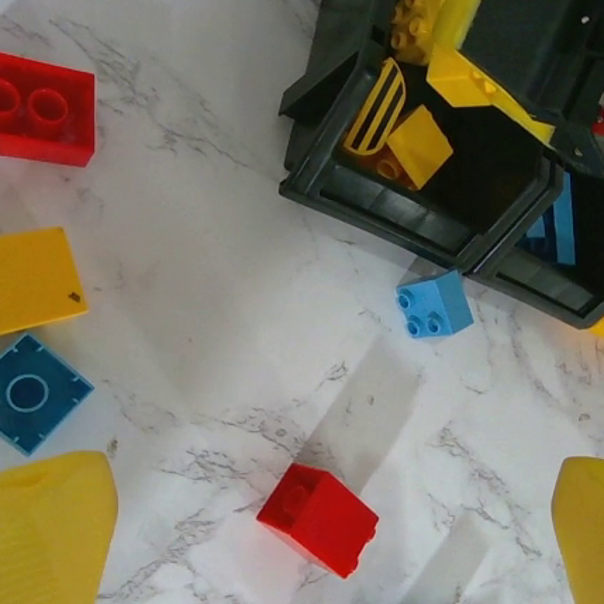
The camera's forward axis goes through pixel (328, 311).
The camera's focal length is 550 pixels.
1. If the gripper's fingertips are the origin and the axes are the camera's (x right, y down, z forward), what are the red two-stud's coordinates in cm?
-11.3, -10.5, 10.2
